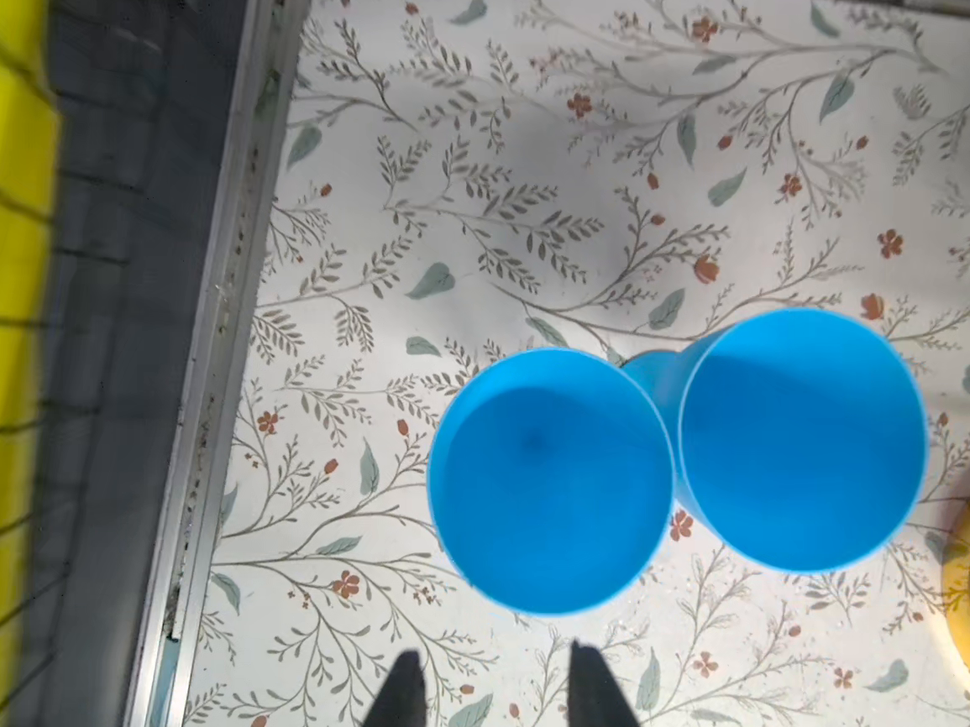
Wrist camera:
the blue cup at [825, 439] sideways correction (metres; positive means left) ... -0.137
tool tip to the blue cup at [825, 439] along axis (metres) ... 0.128
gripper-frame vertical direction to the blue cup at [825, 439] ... down
